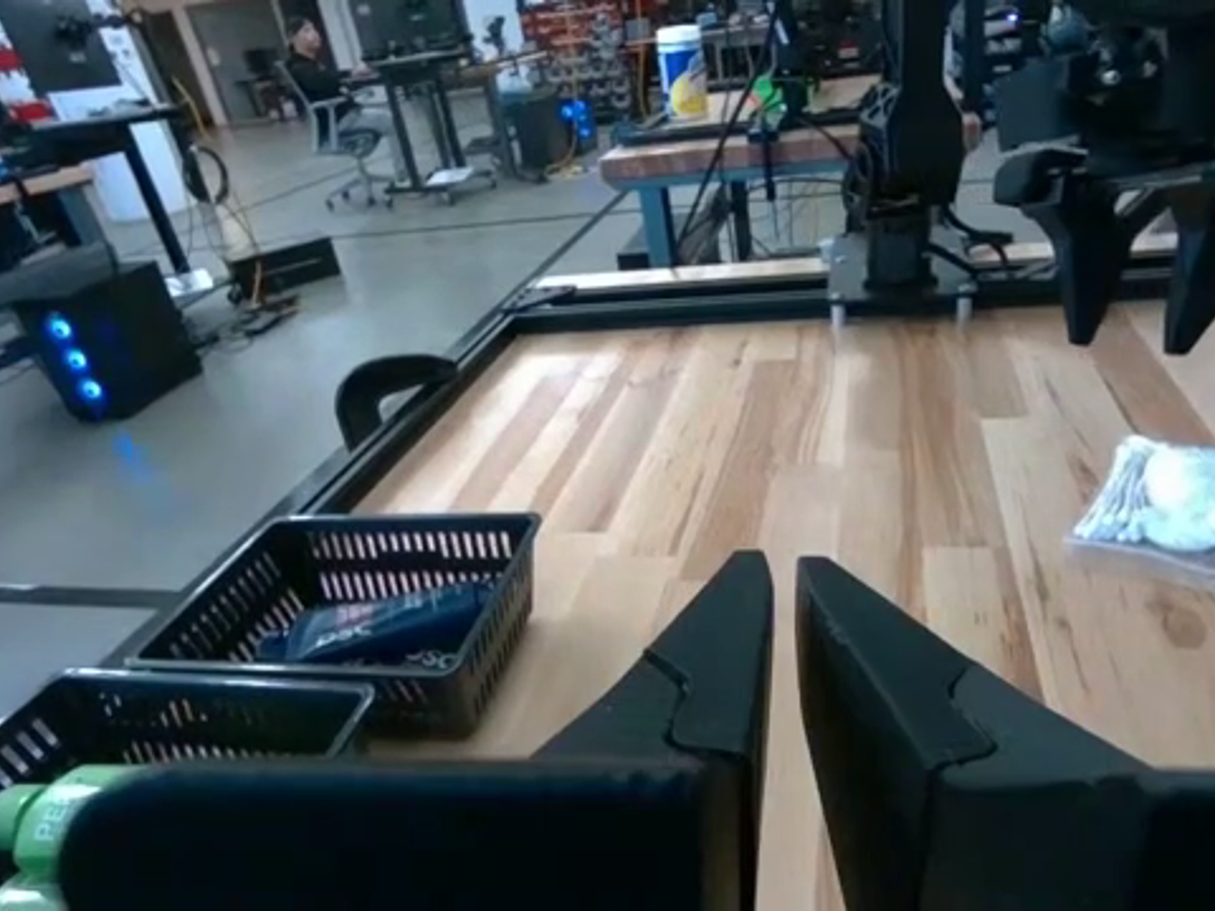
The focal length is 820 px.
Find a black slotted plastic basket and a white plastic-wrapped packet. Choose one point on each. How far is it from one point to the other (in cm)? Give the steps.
Black slotted plastic basket: at (320, 560), depth: about 43.3 cm
White plastic-wrapped packet: at (1185, 517), depth: about 39.7 cm
Offset across the image: about 43.9 cm
Depth offset = 43.3 - 39.7 = 3.6 cm
Distance = sqrt(offset across the image^2 + depth offset^2) = sqrt(43.9^2 + 3.6^2) = 44.0 cm
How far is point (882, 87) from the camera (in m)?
0.654
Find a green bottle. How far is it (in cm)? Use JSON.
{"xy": [31, 811], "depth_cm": 28.5}
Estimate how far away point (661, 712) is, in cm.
6.5
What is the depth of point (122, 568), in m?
2.187
